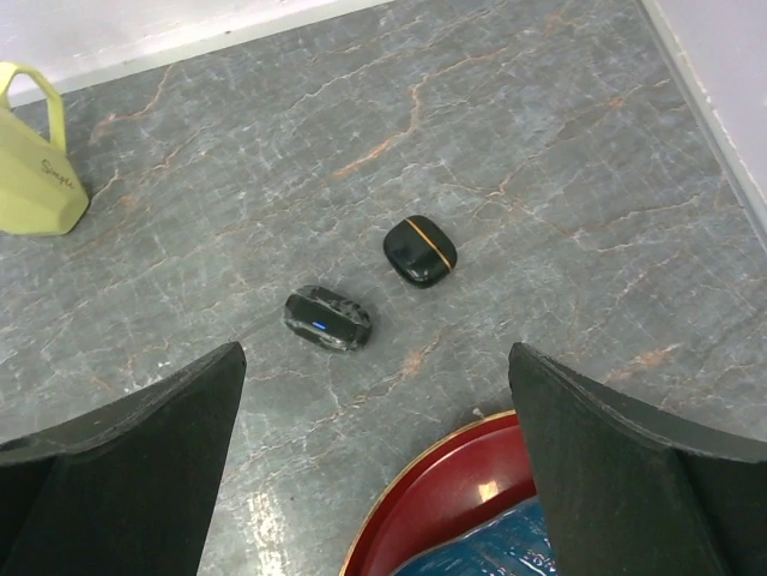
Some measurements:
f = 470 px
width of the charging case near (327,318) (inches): 1.5
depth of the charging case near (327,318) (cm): 33.0
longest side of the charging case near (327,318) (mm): 65
